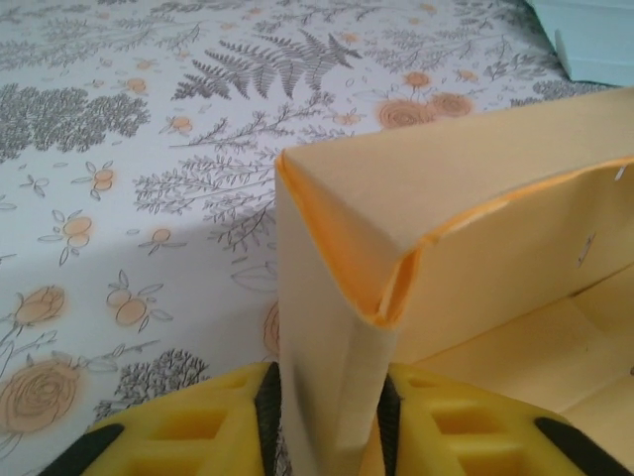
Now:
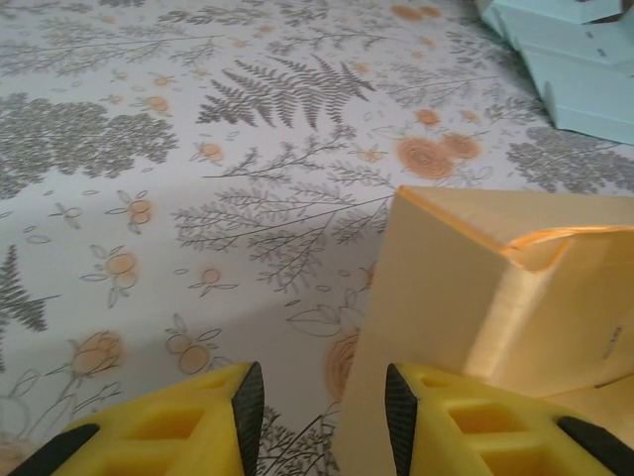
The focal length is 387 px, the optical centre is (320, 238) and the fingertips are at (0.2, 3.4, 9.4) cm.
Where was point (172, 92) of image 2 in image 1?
[153, 74]
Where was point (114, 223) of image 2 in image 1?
[77, 191]
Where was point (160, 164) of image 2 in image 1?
[130, 137]
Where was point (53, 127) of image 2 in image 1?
[37, 110]
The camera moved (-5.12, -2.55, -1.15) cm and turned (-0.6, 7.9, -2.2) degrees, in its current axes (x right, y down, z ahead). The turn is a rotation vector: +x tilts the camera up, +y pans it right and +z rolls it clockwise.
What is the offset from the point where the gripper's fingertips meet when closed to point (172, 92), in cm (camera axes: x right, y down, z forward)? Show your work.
Match in image 1: (153, 74)
Lens distortion: small
Corrected for the turn = (153, 74) rotated by (0.6, -7.9, 2.2) degrees = (91, 49)
Shift in x = 91 - 172 = -81 px
Pixels from centre = 91 - 320 = -229 px
Depth = (focal length · move right - pixels from centre · move ahead) / shift = (387 · (-5.12) - (-229) · (-1.15)) / (-81) = (-1981.44 - 263.35) / (-81) = -2244.79 / (-81) = 27.7 cm
Right of the camera = (x - centre x) · depth / focal length = (172 - 320) · 27.7 / 387 = -10.6 cm
Down from the camera = (y - centre y) · depth / focal length = (92 - 238) · 27.7 / 387 = -10.5 cm
Offset = (right, down, depth) - fingertips = (-10.6, -10.5, 27.7) - (0.2, 3.4, 9.4) = (-10.8, -13.9, 18.3) cm
Between the fingers? no
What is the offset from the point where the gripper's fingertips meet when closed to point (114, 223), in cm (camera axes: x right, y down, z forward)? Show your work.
Match in image 1: (77, 191)
Lens distortion: small
Corrected for the turn = (77, 191) rotated by (0.6, -7.9, 2.2) degrees = (-3, 170)
Shift in x = -3 - 114 = -117 px
Pixels from centre = -3 - 320 = -323 px
Depth = (focal length · move right - pixels from centre · move ahead) / shift = (387 · (-5.12) - (-323) · (-1.15)) / (-117) = (-1981.44 - 371.45) / (-117) = -2352.89 / (-117) = 20.1 cm
Right of the camera = (x - centre x) · depth / focal length = (114 - 320) · 20.1 / 387 = -10.7 cm
Down from the camera = (y - centre y) · depth / focal length = (223 - 238) · 20.1 / 387 = -0.8 cm
Offset = (right, down, depth) - fingertips = (-10.7, -0.8, 20.1) - (0.2, 3.4, 9.4) = (-10.9, -4.2, 10.7) cm
Between the fingers? no
